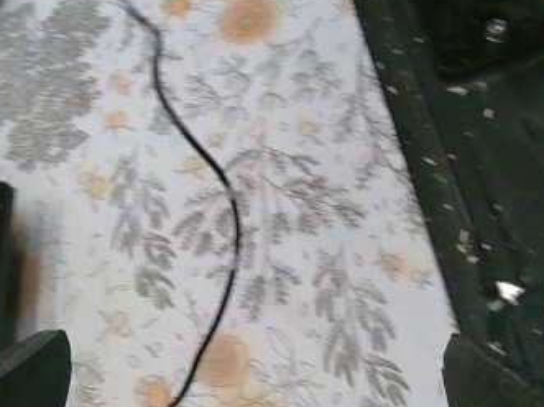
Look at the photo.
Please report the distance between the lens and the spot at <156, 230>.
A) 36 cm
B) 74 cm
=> A
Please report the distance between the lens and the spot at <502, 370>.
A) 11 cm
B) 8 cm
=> A
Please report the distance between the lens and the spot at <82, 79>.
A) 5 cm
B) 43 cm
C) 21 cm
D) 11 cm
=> B
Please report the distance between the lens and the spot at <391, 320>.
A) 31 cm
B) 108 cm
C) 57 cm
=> A
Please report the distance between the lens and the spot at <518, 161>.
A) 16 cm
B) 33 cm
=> B
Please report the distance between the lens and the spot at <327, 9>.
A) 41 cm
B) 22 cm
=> A
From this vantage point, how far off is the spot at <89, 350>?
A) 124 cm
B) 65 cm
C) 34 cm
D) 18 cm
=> C
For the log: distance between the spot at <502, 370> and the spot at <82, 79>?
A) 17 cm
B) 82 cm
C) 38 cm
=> C
